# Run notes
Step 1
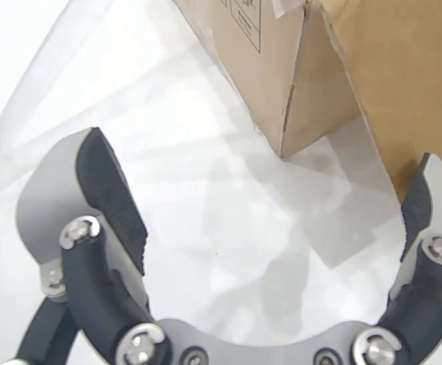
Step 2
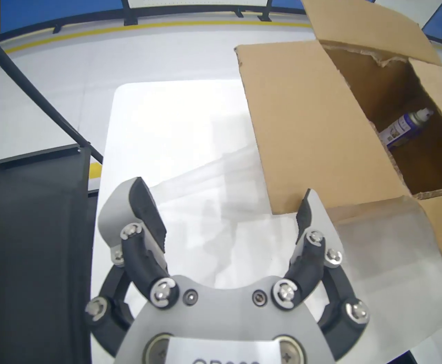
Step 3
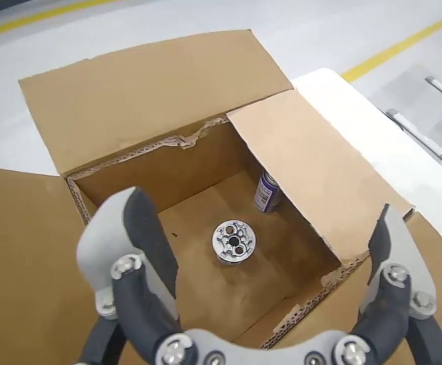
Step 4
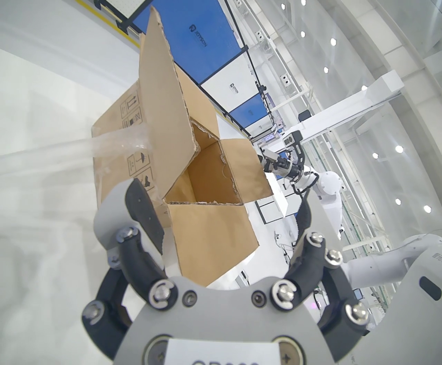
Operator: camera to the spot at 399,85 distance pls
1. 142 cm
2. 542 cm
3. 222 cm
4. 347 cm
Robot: 4
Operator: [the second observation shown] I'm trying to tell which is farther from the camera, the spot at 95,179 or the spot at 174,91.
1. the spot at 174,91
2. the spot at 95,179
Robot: 2
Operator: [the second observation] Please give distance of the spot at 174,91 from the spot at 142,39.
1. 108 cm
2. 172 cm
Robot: 2
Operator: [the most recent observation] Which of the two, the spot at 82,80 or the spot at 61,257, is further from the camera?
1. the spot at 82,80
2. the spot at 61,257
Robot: 1
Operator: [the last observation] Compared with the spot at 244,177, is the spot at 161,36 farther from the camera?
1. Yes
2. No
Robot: 2
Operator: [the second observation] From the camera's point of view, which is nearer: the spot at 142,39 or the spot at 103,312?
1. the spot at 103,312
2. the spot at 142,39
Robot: 1
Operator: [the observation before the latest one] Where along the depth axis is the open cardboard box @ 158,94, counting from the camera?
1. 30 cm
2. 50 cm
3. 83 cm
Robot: 1
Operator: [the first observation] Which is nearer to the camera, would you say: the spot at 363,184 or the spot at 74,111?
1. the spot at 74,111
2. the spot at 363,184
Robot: 2
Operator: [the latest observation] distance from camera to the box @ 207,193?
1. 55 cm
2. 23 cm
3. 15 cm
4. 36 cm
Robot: 1
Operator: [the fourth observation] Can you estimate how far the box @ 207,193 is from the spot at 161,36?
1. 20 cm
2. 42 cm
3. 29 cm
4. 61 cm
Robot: 2
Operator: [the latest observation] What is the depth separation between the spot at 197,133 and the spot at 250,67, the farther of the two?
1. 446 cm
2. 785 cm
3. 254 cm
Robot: 3
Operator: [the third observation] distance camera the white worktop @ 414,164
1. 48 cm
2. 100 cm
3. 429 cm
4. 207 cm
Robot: 1
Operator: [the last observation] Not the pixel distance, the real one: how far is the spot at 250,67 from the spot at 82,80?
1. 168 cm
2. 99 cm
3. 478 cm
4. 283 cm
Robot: 4
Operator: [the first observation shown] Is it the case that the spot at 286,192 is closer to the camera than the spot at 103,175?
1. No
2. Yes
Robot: 1
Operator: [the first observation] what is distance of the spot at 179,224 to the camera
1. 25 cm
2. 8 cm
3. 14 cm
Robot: 1
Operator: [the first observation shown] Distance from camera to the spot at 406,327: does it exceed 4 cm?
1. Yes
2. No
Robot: 1
